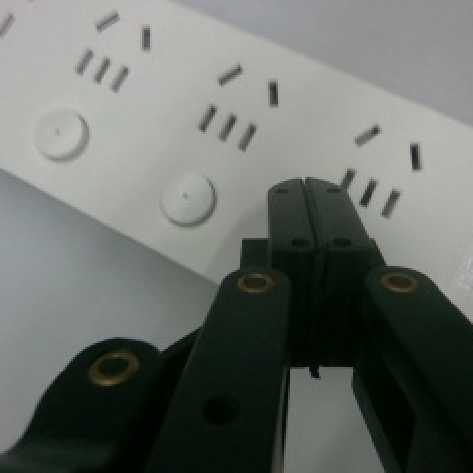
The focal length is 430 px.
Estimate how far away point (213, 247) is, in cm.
11.2
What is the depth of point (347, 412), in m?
0.130
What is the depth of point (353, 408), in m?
0.130
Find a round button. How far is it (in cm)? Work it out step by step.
Position in the image: (188, 198)
Edge pixels: (170, 219), (208, 182)
Apparent span = √((208 - 170)² + (219 - 182)²) = 53 px
Real span ≈ 1.4 cm
Distance from the camera = focal length × real span / apparent span = 430 × 1.4 / 53 = 11.4 cm
